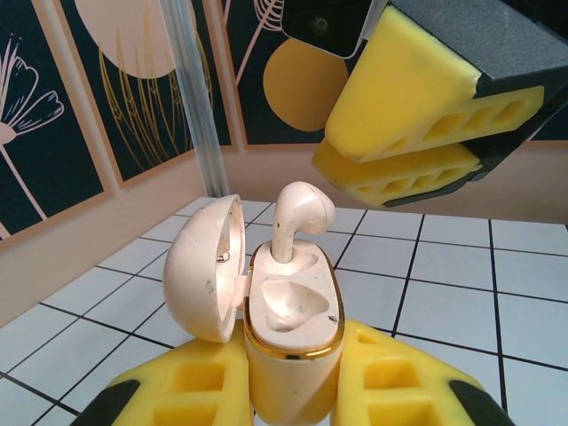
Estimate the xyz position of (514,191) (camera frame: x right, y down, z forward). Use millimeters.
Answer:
(394, -40, 590)

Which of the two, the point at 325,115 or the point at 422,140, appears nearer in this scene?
the point at 422,140

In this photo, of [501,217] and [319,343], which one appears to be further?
[501,217]

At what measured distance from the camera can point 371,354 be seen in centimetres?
7.1

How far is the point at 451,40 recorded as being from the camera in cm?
9.1

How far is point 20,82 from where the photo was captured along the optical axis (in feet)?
1.586

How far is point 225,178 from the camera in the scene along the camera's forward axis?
0.853m

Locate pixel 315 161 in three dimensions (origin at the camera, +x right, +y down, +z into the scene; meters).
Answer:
(0.011, -0.017, 0.116)

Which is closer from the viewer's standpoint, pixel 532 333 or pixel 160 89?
pixel 532 333

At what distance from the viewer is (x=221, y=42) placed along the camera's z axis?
2.325 feet

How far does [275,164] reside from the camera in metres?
0.779

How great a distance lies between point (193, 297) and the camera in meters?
0.068

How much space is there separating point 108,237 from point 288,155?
0.388m

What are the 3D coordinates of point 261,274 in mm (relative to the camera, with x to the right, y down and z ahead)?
(-5, 15, 89)

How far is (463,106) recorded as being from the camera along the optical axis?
0.092m

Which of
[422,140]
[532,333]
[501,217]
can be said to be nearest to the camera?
[422,140]

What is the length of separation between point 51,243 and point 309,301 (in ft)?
1.908

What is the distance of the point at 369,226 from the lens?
0.597 metres

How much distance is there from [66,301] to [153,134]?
34.8cm

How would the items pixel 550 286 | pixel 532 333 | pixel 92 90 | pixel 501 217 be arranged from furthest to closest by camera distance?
1. pixel 501 217
2. pixel 92 90
3. pixel 550 286
4. pixel 532 333

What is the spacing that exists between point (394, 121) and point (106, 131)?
2.049 feet

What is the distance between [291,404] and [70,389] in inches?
15.84

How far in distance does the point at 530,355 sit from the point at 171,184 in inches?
26.23
